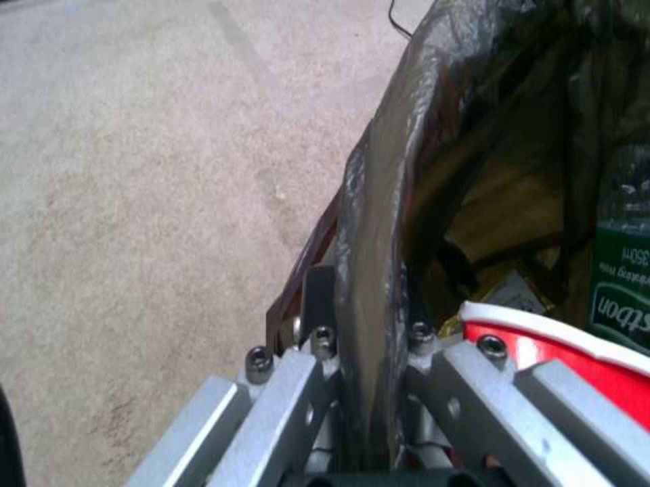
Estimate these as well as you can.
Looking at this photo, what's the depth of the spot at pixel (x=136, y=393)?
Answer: Close to 372 mm.
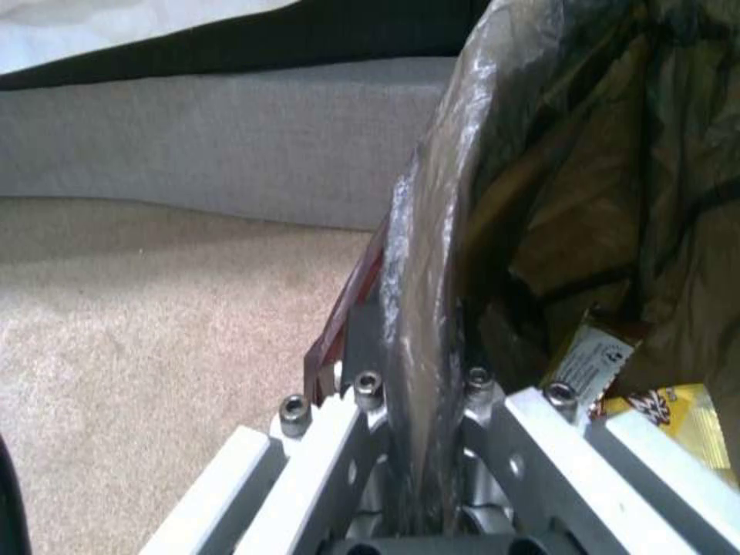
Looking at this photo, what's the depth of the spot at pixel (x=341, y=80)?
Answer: Close to 465 mm.
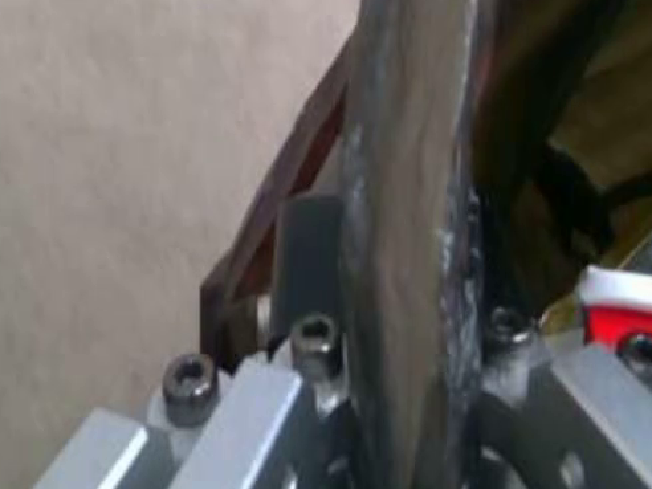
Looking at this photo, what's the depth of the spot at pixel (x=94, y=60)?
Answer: Close to 483 mm.
